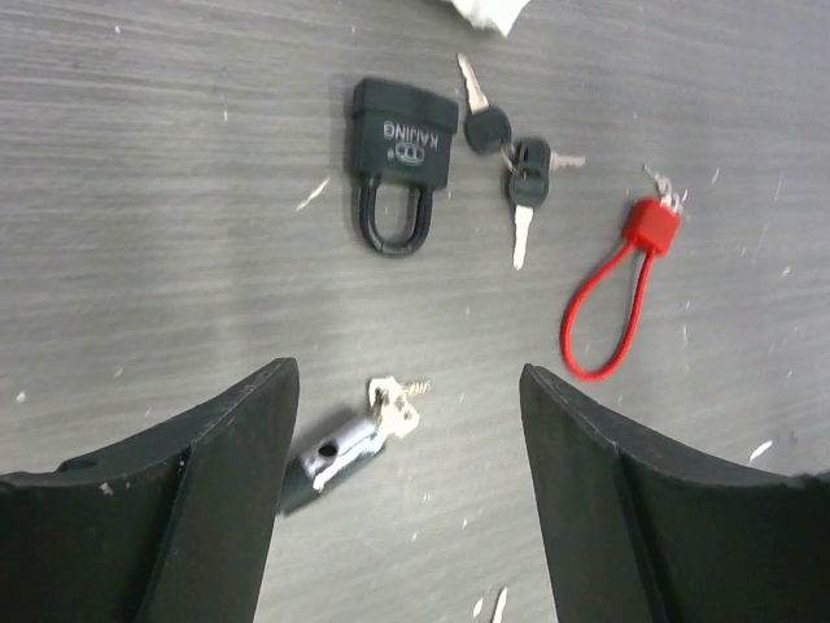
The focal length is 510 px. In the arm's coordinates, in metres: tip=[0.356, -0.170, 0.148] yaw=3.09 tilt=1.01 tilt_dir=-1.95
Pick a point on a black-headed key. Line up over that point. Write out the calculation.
Black-headed key: pixel (488, 130)
Spot straight below the gripper: (296, 355)
Offset right in the picture ~ 0.109 m
Offset up in the picture ~ 0.136 m
Picture right, in the arm's axes = (cos(yaw), sin(yaw)) = (cos(3.09), sin(3.09)) = (-0.999, 0.052)
Picture up, in the arm's axes = (-sin(yaw), cos(yaw)) = (-0.052, -0.999)
Move = offset right * picture right + offset up * picture up = 0.109 * (-0.999, 0.052) + 0.136 * (-0.052, -0.999) = (-0.116, -0.130) m
New position = tip + move = (0.356, -0.170) + (-0.116, -0.130) = (0.240, -0.300) m
Length of the move = sqrt((-0.116)**2 + (-0.130)**2) = 0.174 m
Lined up before the move (within 0.02 m)? 0.174 >= 0.02, so no
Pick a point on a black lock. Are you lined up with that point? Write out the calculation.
Black lock: pixel (405, 123)
Spot straight below the gripper: (296, 355)
Offset right in the picture ~ 0.046 m
Offset up in the picture ~ 0.121 m
Picture right, in the arm's axes = (cos(yaw), sin(yaw)) = (cos(3.09), sin(3.09)) = (-0.999, 0.052)
Picture up, in the arm's axes = (-sin(yaw), cos(yaw)) = (-0.052, -0.999)
Move = offset right * picture right + offset up * picture up = 0.046 * (-0.999, 0.052) + 0.121 * (-0.052, -0.999) = (-0.052, -0.118) m
New position = tip + move = (0.356, -0.170) + (-0.052, -0.118) = (0.304, -0.288) m
Length of the move = sqrt((-0.052)**2 + (-0.118)**2) = 0.129 m
Lined up (within 0.02 m)? 0.129 >= 0.02, so no
